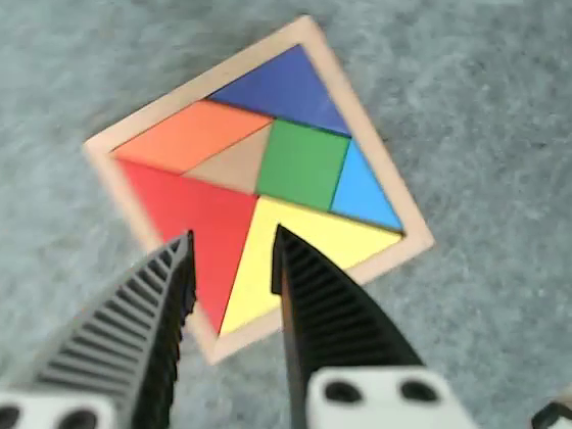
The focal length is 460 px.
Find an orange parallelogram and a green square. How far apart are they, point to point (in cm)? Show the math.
Orange parallelogram: at (193, 134), depth: about 21.4 cm
Green square: at (302, 164), depth: about 21.3 cm
Difference in the image plane: about 5.3 cm
Depth difference = 21.4 - 21.3 = 0.1 cm
Distance = sqrt(difference in the image plane^2 + depth difference^2) = sqrt(5.3^2 + 0.1^2) = 5.3 cm
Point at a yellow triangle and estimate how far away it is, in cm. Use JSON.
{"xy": [330, 234], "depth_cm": 21.4}
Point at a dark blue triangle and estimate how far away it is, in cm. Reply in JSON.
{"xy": [286, 89], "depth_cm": 21.3}
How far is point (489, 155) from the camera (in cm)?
21.9
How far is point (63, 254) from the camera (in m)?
0.226
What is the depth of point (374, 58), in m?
0.217
